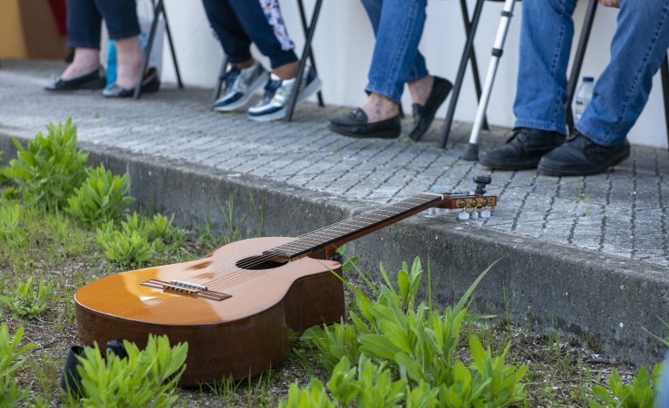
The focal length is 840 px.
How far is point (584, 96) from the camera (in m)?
3.20
